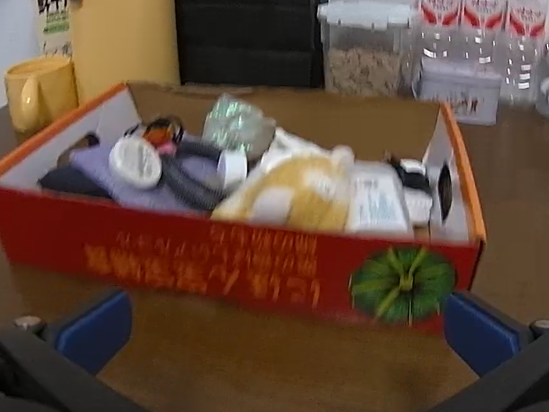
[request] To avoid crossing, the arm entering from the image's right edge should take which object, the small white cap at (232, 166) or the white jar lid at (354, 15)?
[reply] The white jar lid.
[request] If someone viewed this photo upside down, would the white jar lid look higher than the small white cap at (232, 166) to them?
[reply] No.
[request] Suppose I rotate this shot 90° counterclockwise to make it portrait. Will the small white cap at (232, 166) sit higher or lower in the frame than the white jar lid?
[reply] Lower.
